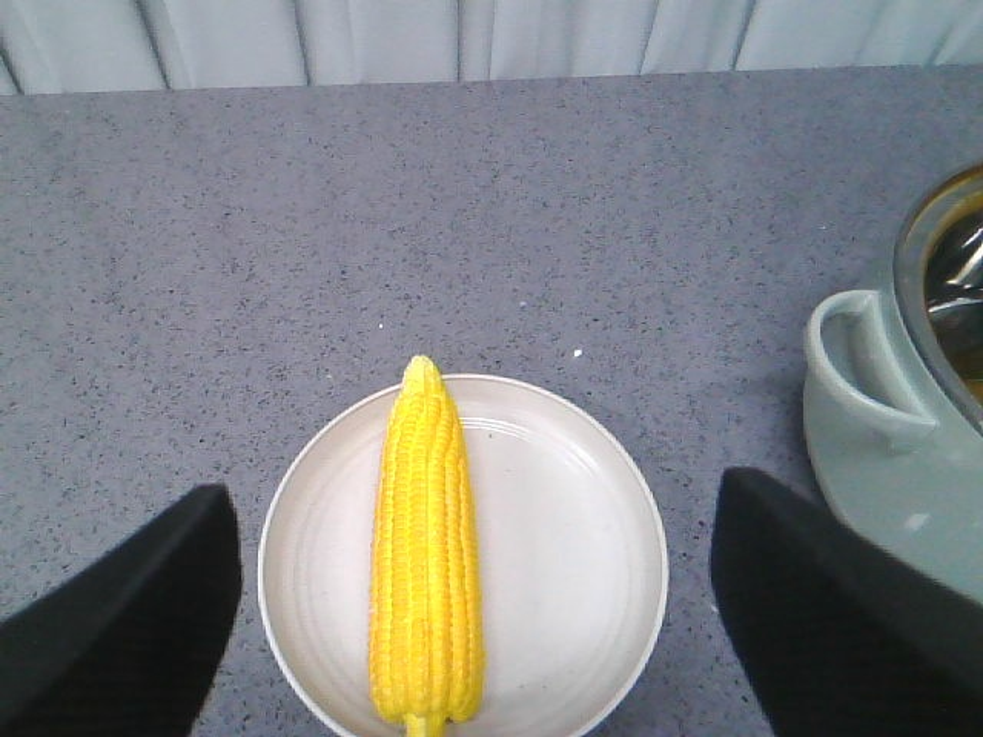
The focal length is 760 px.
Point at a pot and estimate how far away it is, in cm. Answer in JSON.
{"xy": [893, 413], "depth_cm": 30.1}
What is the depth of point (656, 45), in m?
0.64
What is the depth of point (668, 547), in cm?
39.1
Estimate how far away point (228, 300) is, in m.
0.50
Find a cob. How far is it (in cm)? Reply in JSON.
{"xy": [424, 618], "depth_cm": 33.5}
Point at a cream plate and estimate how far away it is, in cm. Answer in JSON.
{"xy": [572, 538], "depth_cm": 39.1}
